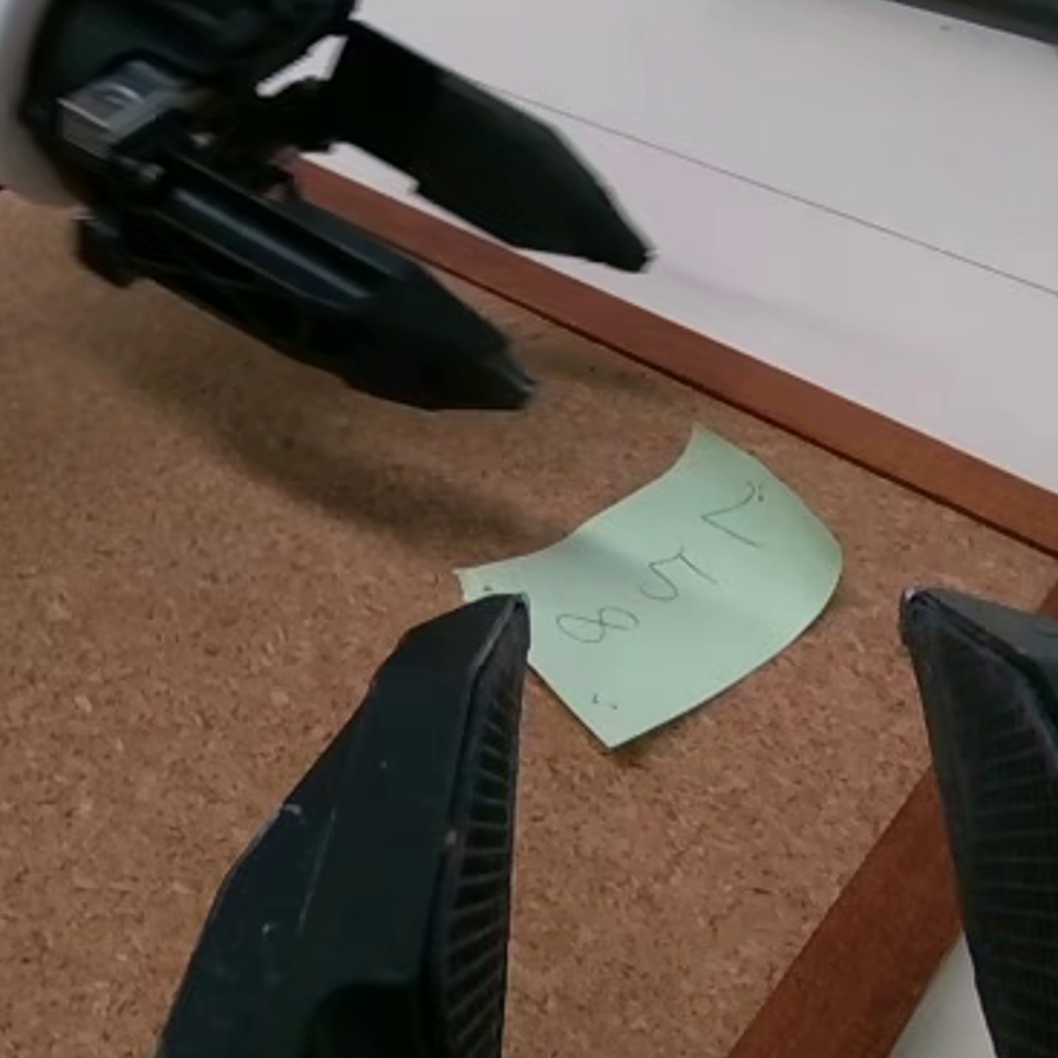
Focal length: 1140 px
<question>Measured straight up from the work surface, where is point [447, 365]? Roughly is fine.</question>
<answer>It's 5 cm up.</answer>
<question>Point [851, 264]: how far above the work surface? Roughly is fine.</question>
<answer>Its height is 0 cm.</answer>
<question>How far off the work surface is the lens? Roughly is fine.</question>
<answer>The camera is at 18 cm.</answer>
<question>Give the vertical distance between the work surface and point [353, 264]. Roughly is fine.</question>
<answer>It's 7 cm up.</answer>
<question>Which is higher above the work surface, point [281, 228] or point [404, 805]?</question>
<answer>Point [404, 805] is higher.</answer>
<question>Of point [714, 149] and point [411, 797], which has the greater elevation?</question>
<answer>Point [411, 797] is higher.</answer>
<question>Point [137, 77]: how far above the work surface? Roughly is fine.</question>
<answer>Its height is 9 cm.</answer>
